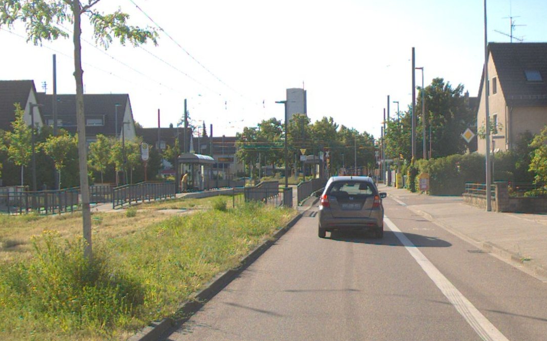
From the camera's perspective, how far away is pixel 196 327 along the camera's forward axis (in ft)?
27.9

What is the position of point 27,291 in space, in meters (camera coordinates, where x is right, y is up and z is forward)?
(-2.71, -1.28, 9.47)

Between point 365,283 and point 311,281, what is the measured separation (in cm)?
80

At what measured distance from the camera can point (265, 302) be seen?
33.6 ft

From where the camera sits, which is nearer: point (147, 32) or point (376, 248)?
point (147, 32)

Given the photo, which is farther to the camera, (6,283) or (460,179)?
(460,179)

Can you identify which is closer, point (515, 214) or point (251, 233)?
point (251, 233)

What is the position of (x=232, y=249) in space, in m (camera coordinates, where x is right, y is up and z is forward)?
(-0.72, -1.36, 14.96)

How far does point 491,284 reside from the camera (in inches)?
467

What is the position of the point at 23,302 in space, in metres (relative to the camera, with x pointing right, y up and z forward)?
(-2.52, -1.28, 8.67)

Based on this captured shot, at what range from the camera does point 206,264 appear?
41.8 feet

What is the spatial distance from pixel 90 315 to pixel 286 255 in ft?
27.2

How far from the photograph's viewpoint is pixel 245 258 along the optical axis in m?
14.6

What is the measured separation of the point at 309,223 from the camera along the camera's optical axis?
2596cm

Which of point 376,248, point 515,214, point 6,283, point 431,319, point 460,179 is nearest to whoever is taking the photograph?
point 431,319

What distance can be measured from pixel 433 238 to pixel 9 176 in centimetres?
5246

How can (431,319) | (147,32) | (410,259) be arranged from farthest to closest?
(410,259)
(147,32)
(431,319)

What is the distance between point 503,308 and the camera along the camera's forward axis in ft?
31.7

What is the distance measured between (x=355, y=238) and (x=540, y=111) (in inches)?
1556

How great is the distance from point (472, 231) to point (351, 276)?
10.1 meters

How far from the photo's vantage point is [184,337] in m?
7.98

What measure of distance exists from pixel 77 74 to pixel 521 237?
1251 cm

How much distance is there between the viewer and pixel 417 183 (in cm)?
6193
